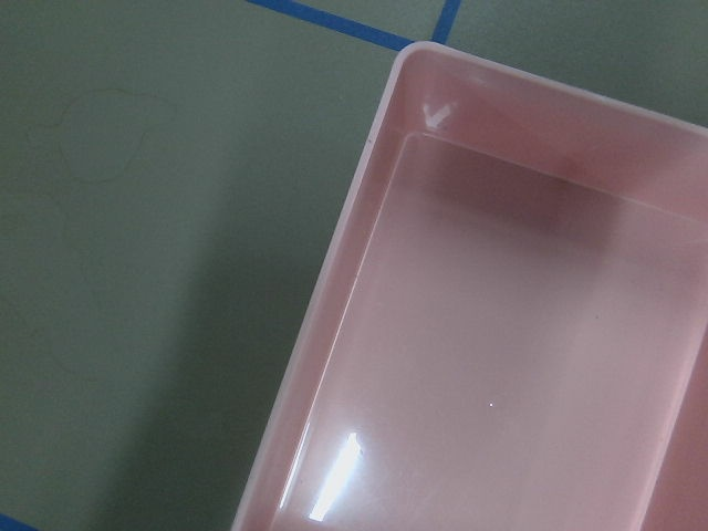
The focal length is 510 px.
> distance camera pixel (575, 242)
33.1 cm
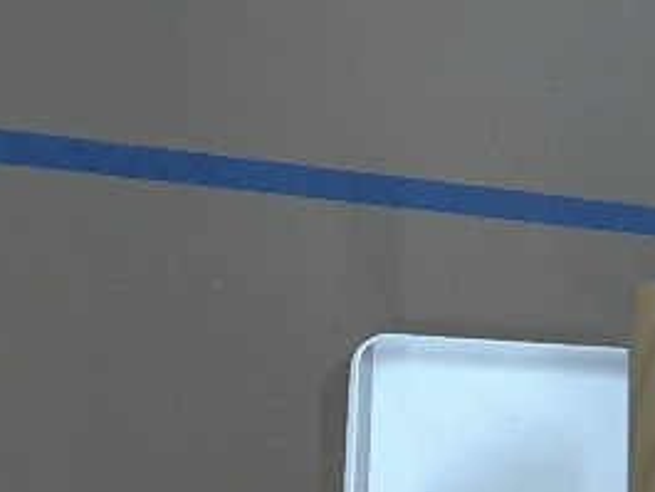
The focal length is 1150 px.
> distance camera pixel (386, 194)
36.6 cm
